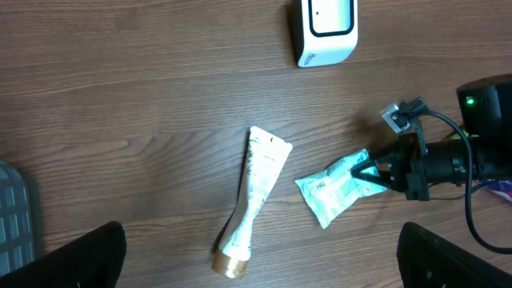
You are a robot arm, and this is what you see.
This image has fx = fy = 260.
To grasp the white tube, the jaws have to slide right.
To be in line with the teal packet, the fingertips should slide 119 millimetres right.
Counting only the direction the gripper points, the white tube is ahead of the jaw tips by 281 millimetres.
